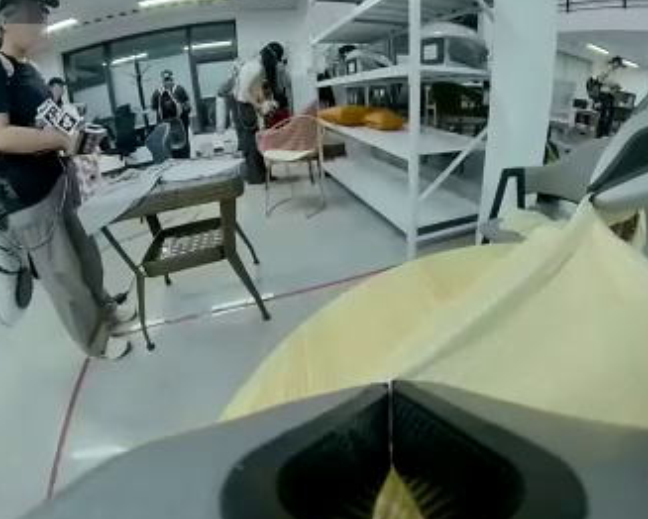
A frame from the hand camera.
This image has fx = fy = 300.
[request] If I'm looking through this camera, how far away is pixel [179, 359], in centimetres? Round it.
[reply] About 123 centimetres
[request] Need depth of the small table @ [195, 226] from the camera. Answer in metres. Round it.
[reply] About 1.53 metres
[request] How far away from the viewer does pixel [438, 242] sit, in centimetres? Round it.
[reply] About 179 centimetres
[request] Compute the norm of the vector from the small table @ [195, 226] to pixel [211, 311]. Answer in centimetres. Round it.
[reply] About 44 centimetres
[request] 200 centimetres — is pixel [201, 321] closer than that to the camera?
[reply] Yes
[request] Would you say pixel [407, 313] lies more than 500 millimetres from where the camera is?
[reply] No
